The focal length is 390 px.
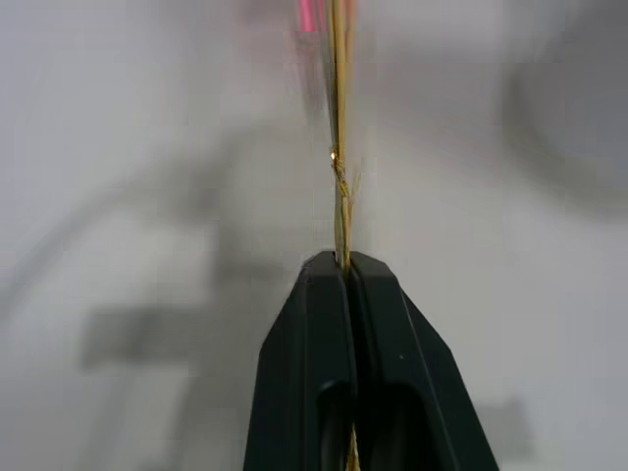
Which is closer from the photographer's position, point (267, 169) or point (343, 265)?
point (343, 265)

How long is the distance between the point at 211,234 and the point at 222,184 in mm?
20

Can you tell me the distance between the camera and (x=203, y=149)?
0.484 ft

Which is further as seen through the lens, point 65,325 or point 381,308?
point 65,325

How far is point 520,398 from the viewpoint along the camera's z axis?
118mm

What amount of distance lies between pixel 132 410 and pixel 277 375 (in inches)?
2.97

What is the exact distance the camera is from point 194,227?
136 mm

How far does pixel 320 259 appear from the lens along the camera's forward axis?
9.0cm

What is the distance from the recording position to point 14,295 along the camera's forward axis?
124 mm

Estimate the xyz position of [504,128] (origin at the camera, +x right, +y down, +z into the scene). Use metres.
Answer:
(0.079, -0.045, 0.159)

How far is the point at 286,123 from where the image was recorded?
153 millimetres

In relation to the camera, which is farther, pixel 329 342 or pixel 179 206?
pixel 179 206

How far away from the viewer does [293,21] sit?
17.4 cm

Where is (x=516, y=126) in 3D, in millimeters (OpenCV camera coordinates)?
(84, -46, 160)

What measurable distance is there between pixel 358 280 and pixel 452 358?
23mm

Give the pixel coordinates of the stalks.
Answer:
[339, 147]

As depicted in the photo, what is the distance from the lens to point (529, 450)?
11.2 cm

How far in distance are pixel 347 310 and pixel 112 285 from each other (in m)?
0.092
